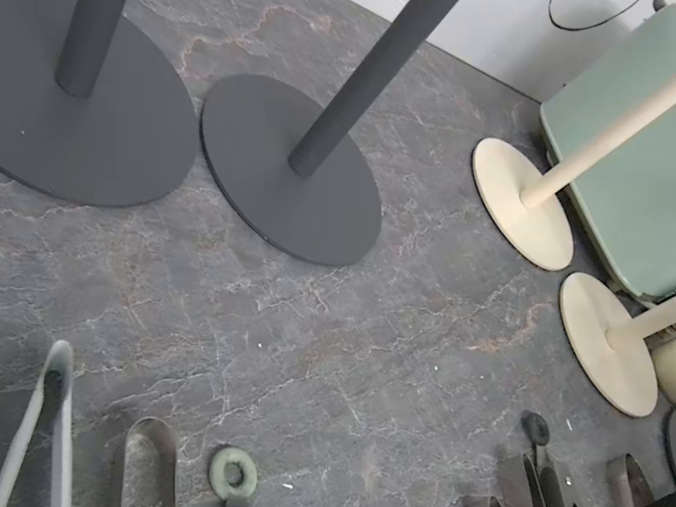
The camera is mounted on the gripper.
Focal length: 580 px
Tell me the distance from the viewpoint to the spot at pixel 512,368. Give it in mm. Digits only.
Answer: 443
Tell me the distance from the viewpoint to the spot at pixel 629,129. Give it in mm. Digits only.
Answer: 516
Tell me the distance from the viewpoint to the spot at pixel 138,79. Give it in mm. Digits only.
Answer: 348
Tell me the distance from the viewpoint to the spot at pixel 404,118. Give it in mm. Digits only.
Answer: 531
